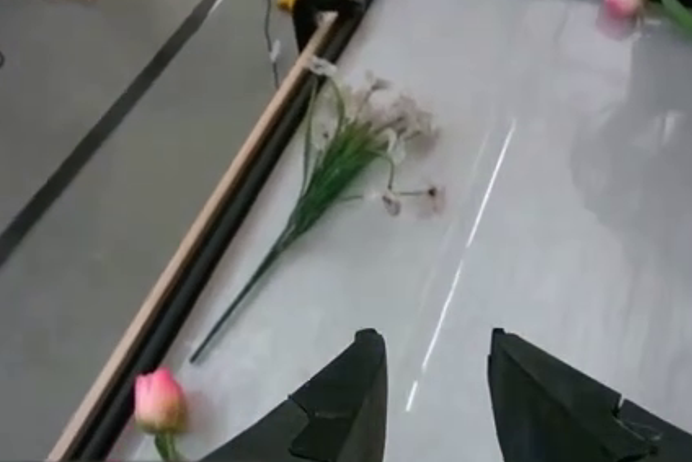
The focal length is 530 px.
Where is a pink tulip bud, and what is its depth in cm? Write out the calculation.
Pixel: (157, 389)
Opposite edges: (159, 368), (159, 431)
Apparent span = 431 − 368 = 63 px
Physical span ≈ 4.4 cm
Depth = focal length × physical span ÷ apparent span = 530 × 4.4 ÷ 63 = 37.0 cm
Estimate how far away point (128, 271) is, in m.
1.459
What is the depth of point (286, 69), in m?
1.810
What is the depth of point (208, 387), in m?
0.404
